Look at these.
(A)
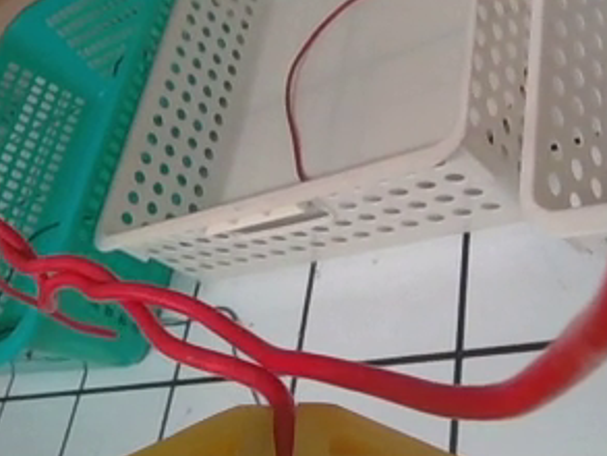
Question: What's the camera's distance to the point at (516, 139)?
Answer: 375 millimeters from the camera.

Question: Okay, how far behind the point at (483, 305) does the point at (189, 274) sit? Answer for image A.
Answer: Around 132 millimeters deeper.

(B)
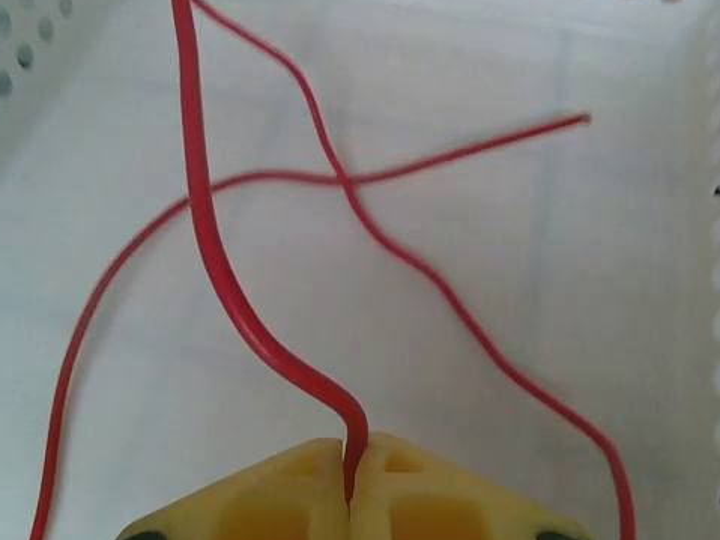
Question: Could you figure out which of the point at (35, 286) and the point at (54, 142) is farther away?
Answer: The point at (54, 142), I'd say.

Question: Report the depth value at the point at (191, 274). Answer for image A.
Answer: It's roughly 518 millimeters from the lens.

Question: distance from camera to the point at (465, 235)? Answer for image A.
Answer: Roughly 412 millimeters from the viewpoint.

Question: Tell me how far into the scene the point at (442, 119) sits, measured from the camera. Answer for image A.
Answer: 455 millimeters, roughly.

